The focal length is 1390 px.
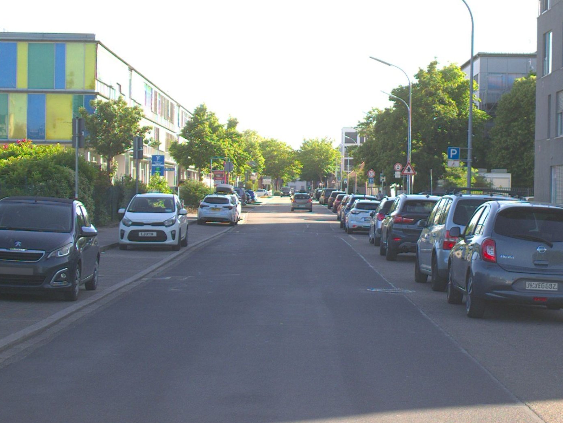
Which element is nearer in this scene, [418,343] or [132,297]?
[418,343]

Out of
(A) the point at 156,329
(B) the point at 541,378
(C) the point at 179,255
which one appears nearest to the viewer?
(B) the point at 541,378

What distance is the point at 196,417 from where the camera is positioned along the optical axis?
954 cm

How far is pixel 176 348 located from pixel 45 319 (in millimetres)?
3537

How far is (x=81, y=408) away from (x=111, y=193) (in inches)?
1673

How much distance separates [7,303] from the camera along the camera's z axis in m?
18.8

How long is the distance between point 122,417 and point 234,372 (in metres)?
2.74

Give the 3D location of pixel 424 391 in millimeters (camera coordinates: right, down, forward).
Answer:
(1122, 1397, 10870)

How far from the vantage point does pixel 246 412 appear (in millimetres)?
9681

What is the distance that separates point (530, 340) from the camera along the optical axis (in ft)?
50.2

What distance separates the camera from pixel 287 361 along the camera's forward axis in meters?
12.7

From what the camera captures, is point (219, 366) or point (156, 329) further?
point (156, 329)

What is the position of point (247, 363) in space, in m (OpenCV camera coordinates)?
(-0.31, 1.36, 12.61)

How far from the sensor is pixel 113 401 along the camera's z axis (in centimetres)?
1027

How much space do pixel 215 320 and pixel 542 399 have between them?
6.72 m

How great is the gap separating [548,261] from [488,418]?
7796 mm

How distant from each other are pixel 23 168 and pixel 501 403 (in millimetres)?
32395

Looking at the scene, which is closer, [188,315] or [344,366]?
[344,366]

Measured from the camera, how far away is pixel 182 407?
10056 millimetres

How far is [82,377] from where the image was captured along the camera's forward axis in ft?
38.1

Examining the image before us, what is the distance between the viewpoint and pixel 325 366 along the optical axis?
1238 cm

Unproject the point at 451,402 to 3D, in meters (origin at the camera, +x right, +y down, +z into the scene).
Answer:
(1.29, 1.43, 10.52)

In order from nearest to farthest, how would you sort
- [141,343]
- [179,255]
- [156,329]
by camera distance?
[141,343] → [156,329] → [179,255]
